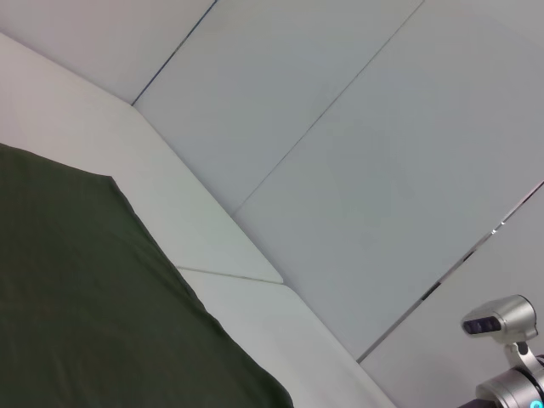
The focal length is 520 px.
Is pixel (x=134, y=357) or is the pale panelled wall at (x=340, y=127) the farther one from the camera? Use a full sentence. Of pixel (x=134, y=357) and the pale panelled wall at (x=340, y=127), the camera is farther from the pale panelled wall at (x=340, y=127).
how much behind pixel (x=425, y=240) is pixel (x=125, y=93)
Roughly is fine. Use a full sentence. The distance from the camera to pixel (x=125, y=93) exceeds that to pixel (x=425, y=240) by 29 cm.
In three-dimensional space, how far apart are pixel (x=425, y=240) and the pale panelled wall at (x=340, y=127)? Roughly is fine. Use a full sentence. Measured point to point, pixel (x=425, y=240) and the pale panelled wall at (x=340, y=127) are 27 cm apart.
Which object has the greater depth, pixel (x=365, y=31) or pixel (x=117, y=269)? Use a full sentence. Of pixel (x=365, y=31) and pixel (x=117, y=269), the one with the larger depth is pixel (x=365, y=31).
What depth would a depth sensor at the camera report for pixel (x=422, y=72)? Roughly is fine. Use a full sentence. From the lens, pixel (x=422, y=72) is about 95 cm away.
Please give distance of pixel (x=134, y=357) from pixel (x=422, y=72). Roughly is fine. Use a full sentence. The real-world distance between pixel (x=134, y=357) and pixel (x=422, y=72) is approximately 74 cm.
